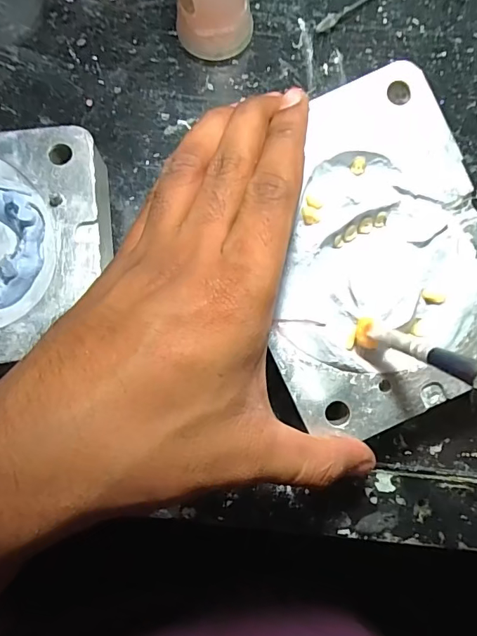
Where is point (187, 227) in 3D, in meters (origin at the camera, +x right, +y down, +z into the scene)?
(-0.018, -0.032, 0.160)

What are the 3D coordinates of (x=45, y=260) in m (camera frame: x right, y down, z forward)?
(-0.085, -0.025, 0.197)

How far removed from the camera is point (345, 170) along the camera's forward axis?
193 mm

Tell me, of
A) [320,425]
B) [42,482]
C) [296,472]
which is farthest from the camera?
[320,425]

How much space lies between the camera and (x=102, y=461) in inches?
5.00

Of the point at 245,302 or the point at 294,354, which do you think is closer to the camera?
the point at 245,302

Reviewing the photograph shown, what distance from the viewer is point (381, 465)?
0.682 feet

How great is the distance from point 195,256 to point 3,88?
7.54 inches

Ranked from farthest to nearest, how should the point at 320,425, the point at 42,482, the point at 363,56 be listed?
the point at 363,56 > the point at 320,425 > the point at 42,482

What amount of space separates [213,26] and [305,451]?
0.747 feet

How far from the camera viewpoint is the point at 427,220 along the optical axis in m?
0.19

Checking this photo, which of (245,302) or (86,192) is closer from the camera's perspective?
(245,302)

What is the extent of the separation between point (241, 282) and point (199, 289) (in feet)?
0.05

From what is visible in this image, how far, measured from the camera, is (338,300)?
18.4 cm

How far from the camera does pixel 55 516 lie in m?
0.13

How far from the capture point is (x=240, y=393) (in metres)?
0.14

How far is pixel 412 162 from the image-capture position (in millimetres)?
186

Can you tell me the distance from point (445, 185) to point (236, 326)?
115mm

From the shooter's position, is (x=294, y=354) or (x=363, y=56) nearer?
(x=294, y=354)

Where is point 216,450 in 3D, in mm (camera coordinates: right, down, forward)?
(-7, 43, 141)

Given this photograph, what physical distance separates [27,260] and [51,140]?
0.06 metres

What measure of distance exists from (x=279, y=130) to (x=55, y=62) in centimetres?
16.9

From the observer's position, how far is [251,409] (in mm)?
150
